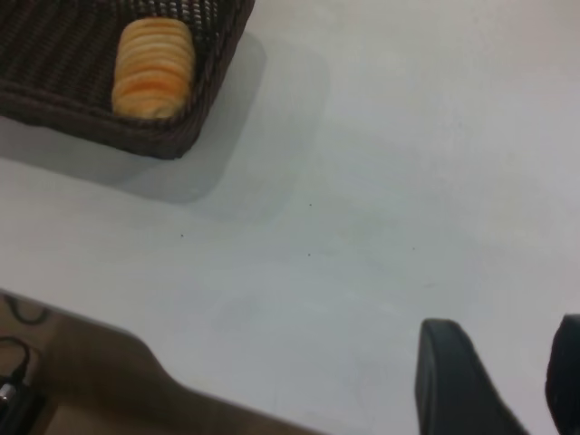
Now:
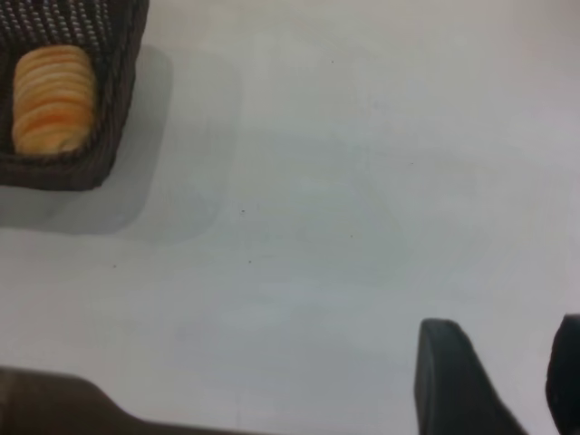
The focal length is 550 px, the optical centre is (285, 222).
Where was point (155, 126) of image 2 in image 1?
[241, 109]
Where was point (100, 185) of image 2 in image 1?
[180, 156]
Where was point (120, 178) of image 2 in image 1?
[201, 153]
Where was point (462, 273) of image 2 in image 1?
[523, 305]
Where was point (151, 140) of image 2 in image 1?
[235, 122]
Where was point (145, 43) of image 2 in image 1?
[246, 29]
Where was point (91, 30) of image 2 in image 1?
[197, 8]
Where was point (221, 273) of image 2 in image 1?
[281, 260]
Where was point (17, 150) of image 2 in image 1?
[114, 109]
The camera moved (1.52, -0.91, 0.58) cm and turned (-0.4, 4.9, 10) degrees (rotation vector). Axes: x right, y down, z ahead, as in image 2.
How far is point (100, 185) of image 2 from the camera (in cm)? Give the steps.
In image 1: (180, 156)
Lens distortion: small
With the camera's turn undone = (180, 156) rotated by (0.4, -4.9, -10) degrees = (120, 175)
Parallax in x = 120 - 100 = 20 px
Pixels from centre = 120 - 285 = -165 px
Depth = (focal length * move right - pixels from centre * move ahead) / parallax = (550 * 1.52 - (-165) * 0.58) / 20 = (836 - (-95.7)) / 20 = 931.7 / 20 = 46.6 cm
